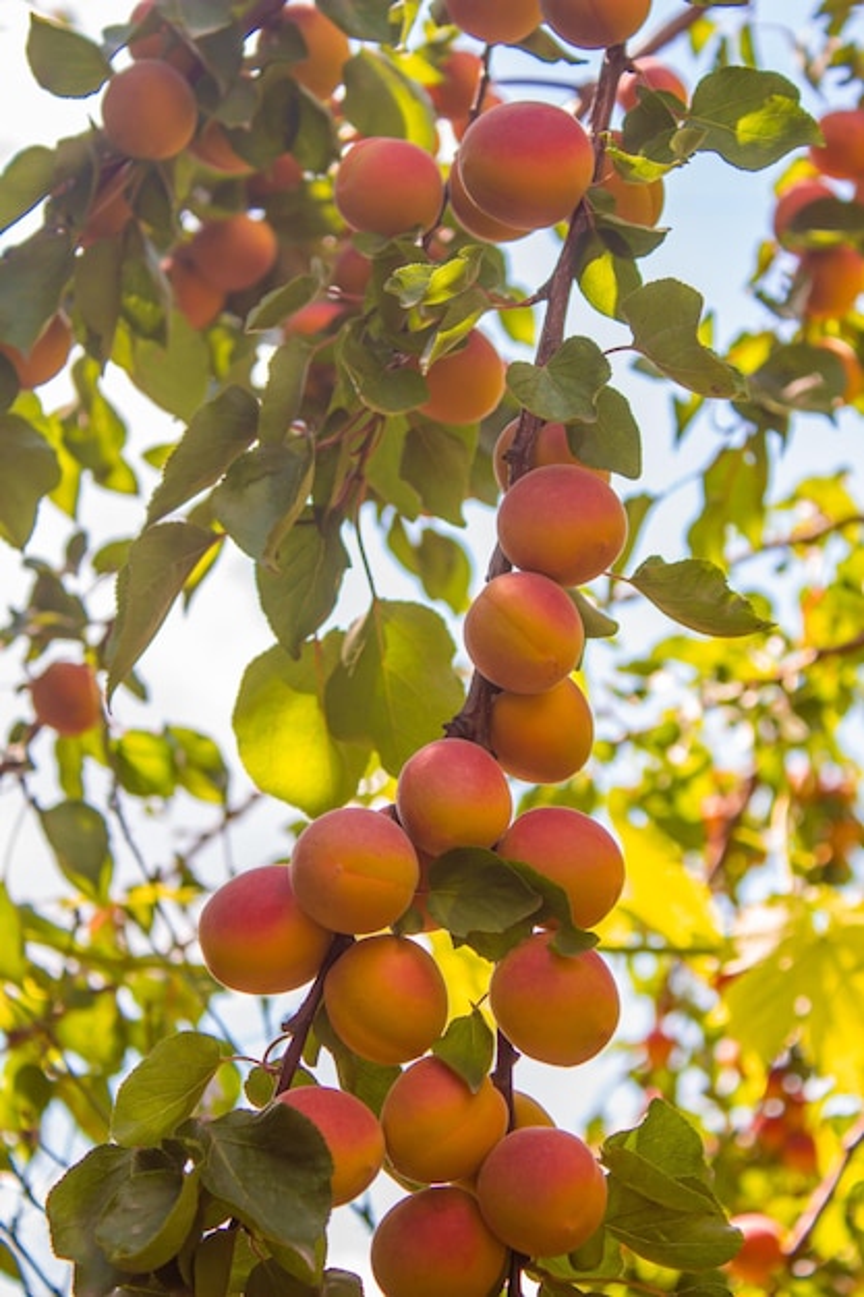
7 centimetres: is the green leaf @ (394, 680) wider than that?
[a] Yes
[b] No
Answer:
b
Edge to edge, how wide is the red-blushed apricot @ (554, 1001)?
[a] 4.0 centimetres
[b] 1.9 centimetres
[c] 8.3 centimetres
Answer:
a
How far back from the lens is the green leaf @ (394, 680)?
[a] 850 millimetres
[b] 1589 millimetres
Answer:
a
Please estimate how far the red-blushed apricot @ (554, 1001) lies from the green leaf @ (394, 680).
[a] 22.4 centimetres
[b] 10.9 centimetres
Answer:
a
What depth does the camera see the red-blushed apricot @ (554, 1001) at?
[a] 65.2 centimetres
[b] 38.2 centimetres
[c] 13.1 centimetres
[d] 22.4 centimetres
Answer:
a
